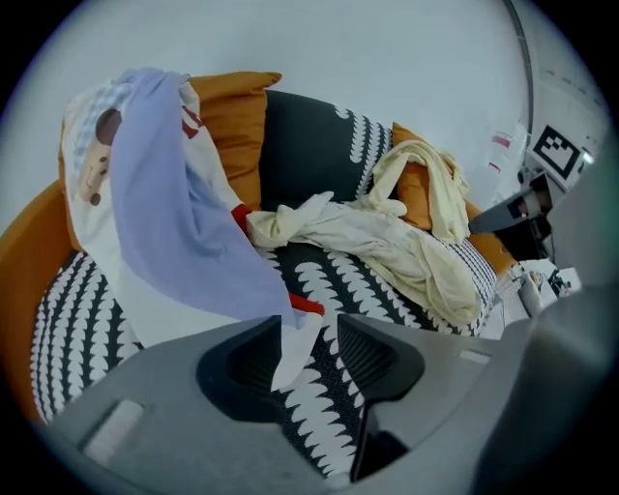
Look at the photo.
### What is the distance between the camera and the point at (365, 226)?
roughly 30.0 cm

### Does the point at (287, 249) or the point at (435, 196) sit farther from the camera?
the point at (435, 196)

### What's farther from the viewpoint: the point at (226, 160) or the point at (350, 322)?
the point at (226, 160)

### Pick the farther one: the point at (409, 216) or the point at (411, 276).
the point at (409, 216)

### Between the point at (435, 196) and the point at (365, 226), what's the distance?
roughly 27.6 cm

